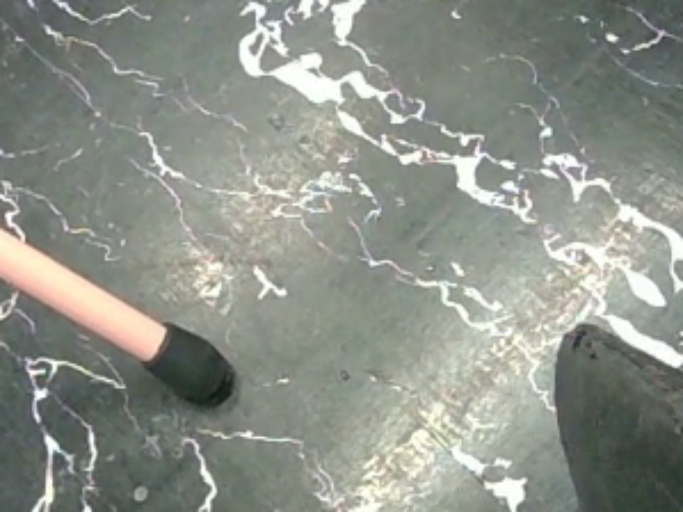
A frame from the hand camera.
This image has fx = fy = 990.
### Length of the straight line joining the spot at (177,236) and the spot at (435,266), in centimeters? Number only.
9.7

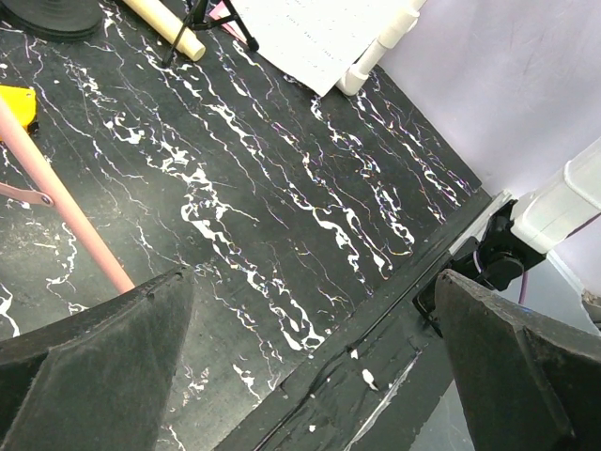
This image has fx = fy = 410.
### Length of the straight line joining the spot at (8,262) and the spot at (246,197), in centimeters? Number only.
24.5

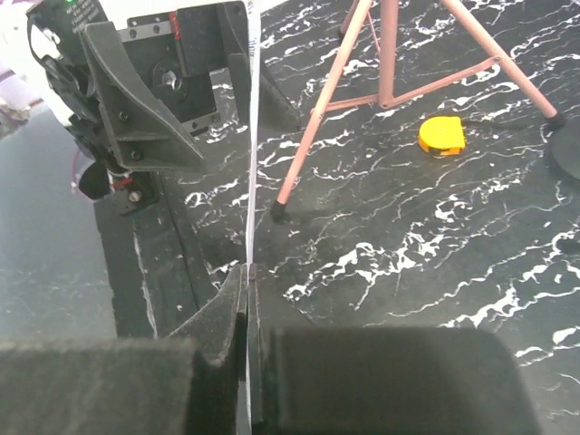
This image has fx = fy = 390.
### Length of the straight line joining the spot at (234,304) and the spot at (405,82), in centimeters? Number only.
64.0

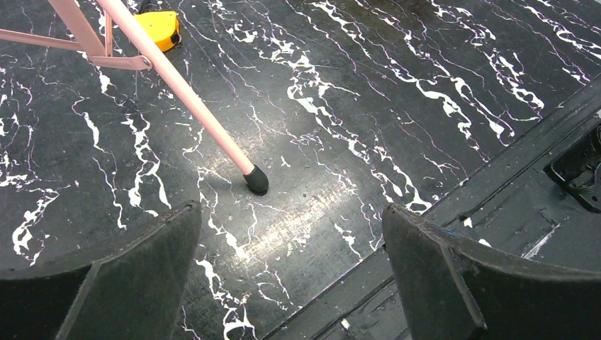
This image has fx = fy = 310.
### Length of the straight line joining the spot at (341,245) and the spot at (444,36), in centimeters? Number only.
34.9

